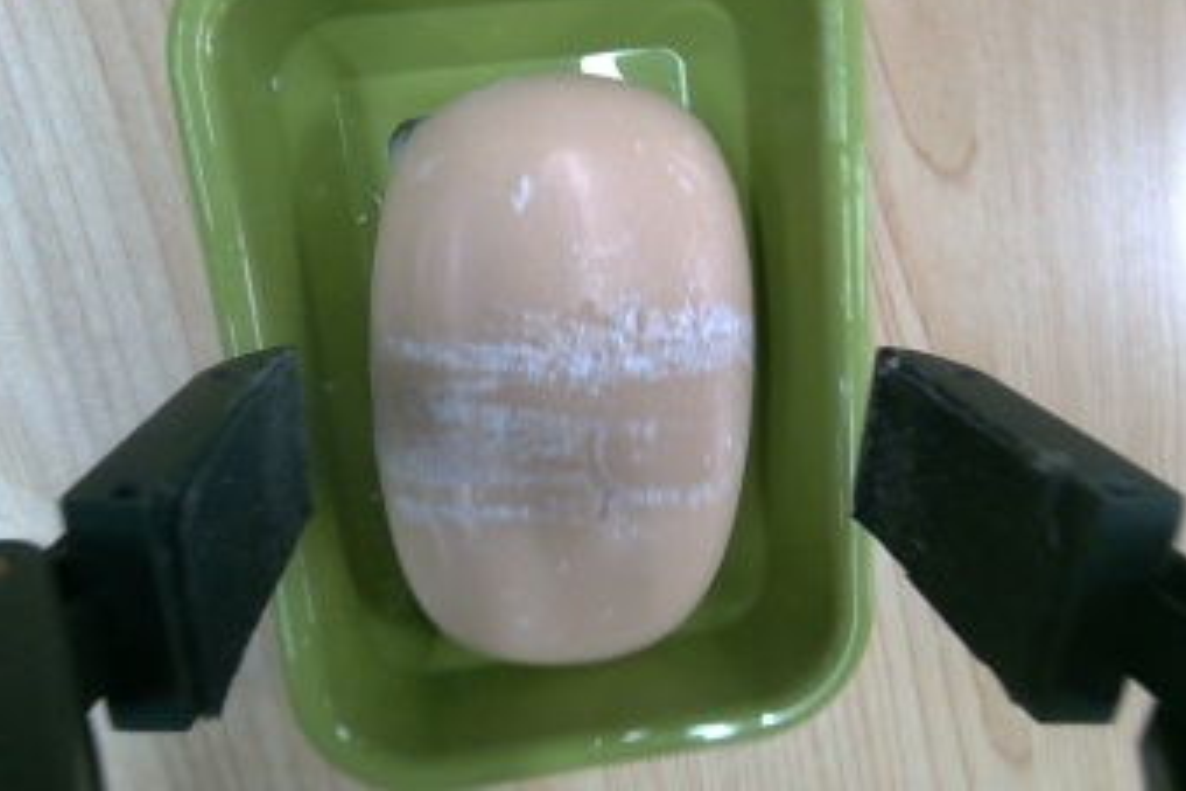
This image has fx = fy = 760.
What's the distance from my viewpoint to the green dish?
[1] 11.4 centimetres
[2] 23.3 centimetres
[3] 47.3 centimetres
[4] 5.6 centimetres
1
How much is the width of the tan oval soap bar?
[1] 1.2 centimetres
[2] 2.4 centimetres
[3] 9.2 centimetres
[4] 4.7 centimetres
4
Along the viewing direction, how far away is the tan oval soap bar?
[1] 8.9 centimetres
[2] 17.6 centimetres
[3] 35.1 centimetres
1
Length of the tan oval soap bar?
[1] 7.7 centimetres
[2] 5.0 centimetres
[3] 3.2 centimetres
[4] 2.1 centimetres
1
